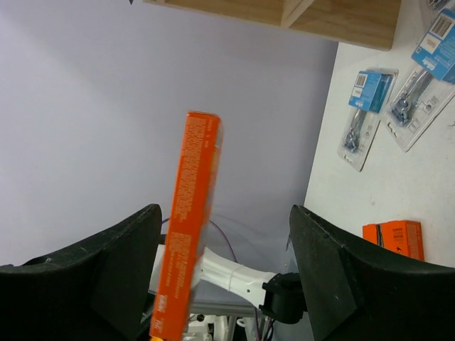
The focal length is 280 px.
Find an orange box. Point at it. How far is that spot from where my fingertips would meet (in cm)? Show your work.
Where the fingertips would meet: pixel (220, 204), depth: about 14.9 cm
Orange box: pixel (399, 236), depth: about 40.3 cm
Forward = object depth - fingertip depth = 40.3 - 14.9 = 25.4 cm
Right of the fingertips: about 25.5 cm
Down from the fingertips: about 7.8 cm
Straight-line distance = sqrt(forward^2 + right^2 + down^2) = sqrt(25.4^2 + 25.5^2 + 7.8^2) = 36.8 cm
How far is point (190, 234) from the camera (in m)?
0.209
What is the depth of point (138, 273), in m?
0.112
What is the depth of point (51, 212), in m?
0.771
